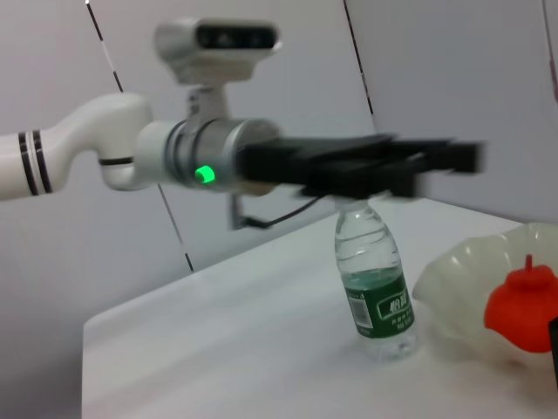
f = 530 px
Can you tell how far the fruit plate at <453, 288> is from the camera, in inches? about 21.6 inches
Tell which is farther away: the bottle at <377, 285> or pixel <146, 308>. pixel <146, 308>
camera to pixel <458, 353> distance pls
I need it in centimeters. about 49.8 centimeters
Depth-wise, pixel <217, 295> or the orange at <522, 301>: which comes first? the orange at <522, 301>
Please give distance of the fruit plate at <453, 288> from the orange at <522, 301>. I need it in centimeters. about 10.4 centimeters
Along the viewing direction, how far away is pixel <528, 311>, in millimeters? about 441 millimeters
